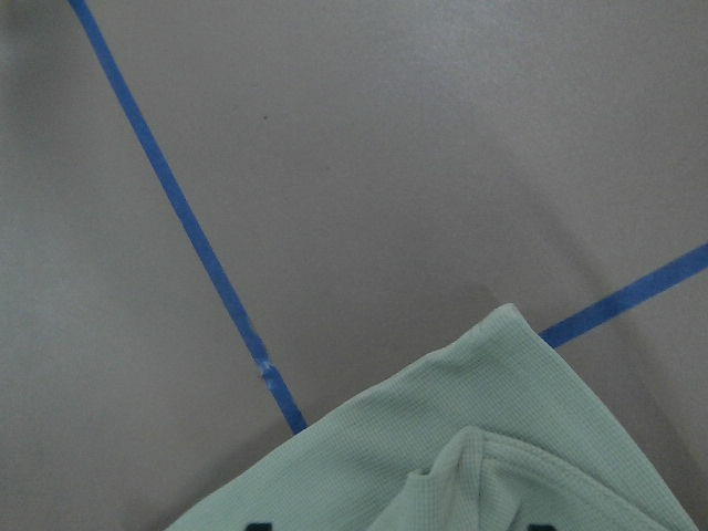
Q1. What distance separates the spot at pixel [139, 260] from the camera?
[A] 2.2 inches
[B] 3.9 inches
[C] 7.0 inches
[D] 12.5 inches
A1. D

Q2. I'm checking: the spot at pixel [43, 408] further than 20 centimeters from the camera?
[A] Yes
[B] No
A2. A

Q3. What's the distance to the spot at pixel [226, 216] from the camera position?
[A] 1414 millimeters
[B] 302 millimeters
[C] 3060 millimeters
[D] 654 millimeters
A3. B

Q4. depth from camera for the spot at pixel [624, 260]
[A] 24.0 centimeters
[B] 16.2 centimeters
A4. A

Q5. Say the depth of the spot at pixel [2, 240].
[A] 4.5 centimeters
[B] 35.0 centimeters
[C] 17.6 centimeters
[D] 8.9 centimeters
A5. B

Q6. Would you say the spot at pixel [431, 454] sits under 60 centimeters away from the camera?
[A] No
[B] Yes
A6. B

